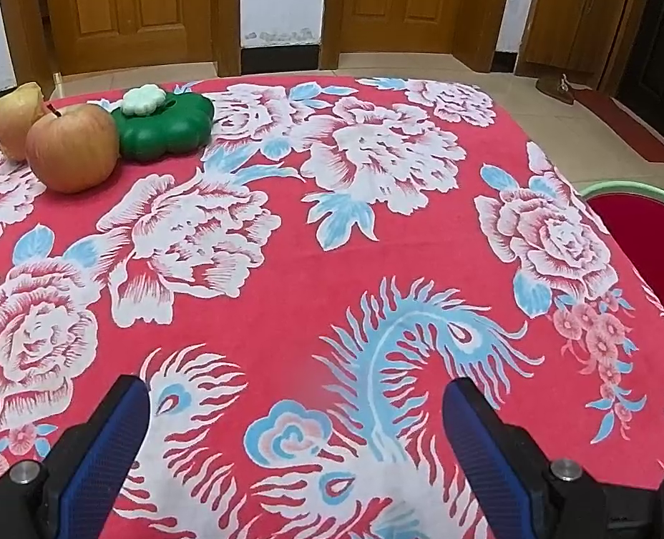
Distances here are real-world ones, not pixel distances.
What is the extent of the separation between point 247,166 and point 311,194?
0.059 meters

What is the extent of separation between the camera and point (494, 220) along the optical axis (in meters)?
0.302

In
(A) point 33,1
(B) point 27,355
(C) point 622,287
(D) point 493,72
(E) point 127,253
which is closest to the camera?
(B) point 27,355

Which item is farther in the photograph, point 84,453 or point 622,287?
point 622,287

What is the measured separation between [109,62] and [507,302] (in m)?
2.109

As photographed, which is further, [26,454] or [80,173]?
[80,173]

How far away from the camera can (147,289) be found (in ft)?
0.753

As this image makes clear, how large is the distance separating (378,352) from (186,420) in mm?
99

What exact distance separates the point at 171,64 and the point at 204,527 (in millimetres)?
2086

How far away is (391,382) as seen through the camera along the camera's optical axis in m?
0.206

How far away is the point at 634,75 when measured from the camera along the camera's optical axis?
2129 millimetres

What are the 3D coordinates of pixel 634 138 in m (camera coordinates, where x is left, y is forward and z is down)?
(-1.641, 1.881, -0.689)

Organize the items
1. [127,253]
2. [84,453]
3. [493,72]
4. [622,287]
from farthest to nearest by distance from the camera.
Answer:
[493,72], [622,287], [127,253], [84,453]

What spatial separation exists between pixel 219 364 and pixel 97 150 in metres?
0.176

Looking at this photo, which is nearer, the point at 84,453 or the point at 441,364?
the point at 84,453

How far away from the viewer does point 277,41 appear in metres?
1.705

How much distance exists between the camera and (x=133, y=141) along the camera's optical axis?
0.301 metres

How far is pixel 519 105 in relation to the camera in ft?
6.081

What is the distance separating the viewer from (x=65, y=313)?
211 millimetres

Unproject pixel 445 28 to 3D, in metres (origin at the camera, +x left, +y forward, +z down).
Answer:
(-0.653, 2.132, -1.329)

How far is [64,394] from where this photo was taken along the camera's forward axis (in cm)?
17.8

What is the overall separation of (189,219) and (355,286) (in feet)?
0.382

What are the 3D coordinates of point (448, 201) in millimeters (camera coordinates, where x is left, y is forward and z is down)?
(-86, 312, -49)
